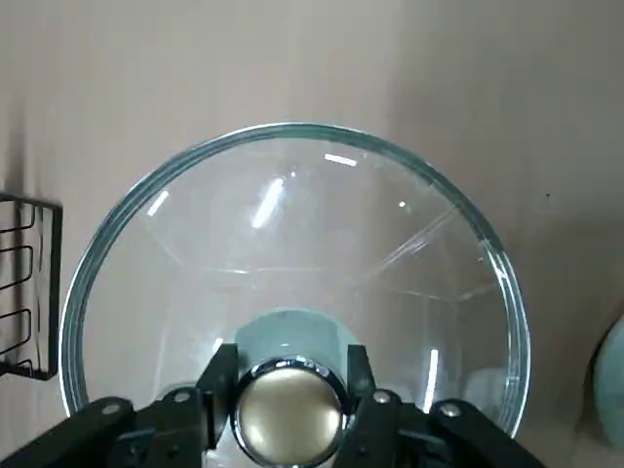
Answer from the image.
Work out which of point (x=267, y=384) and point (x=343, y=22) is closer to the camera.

Looks like point (x=267, y=384).

